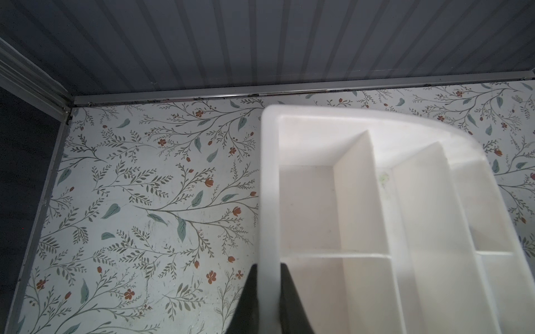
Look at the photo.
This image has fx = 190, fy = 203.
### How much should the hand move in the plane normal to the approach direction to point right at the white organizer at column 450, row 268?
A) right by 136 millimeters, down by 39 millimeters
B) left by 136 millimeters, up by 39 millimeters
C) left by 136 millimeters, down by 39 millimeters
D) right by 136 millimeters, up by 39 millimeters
A

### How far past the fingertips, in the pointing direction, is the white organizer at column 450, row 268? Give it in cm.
2.9 centimeters.

